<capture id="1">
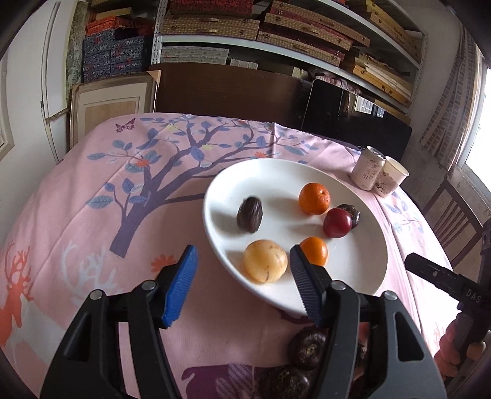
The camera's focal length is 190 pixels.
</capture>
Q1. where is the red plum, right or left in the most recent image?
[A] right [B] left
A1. A

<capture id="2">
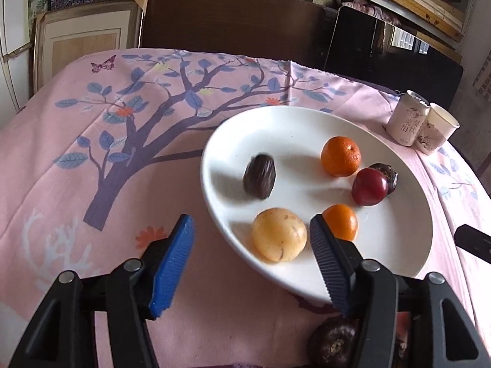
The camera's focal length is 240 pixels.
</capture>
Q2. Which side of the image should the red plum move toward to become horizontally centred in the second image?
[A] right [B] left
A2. B

